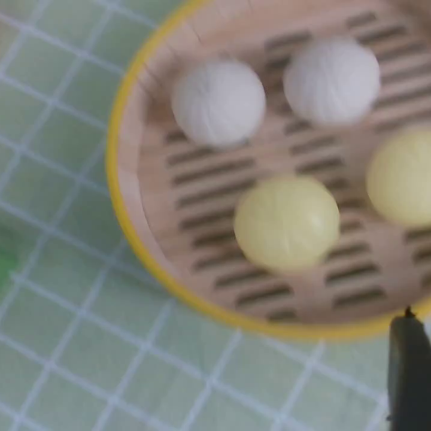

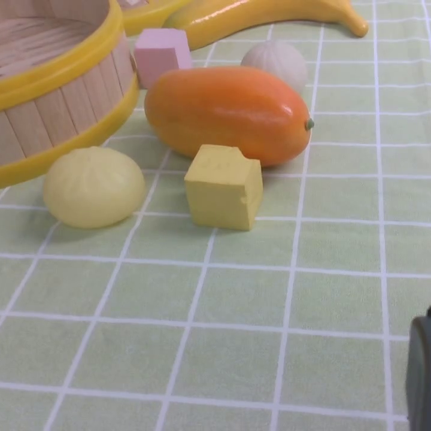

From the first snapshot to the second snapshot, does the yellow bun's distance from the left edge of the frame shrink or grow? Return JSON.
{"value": "shrink"}
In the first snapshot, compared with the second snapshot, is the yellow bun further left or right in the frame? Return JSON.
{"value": "right"}
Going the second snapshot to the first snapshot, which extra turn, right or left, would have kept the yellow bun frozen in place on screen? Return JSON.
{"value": "right"}
